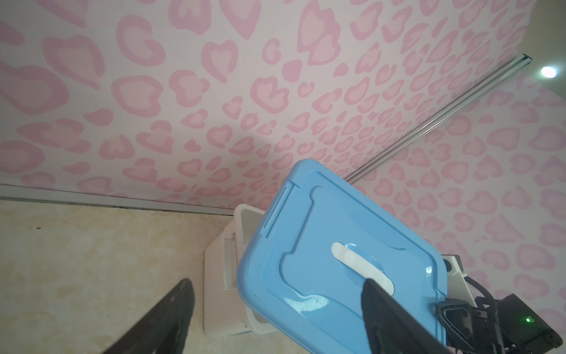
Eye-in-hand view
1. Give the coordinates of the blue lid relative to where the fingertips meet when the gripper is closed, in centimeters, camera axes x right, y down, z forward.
3.0, 8.1, 16.2
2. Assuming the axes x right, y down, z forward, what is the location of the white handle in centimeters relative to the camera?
10.4, 11.0, 30.2
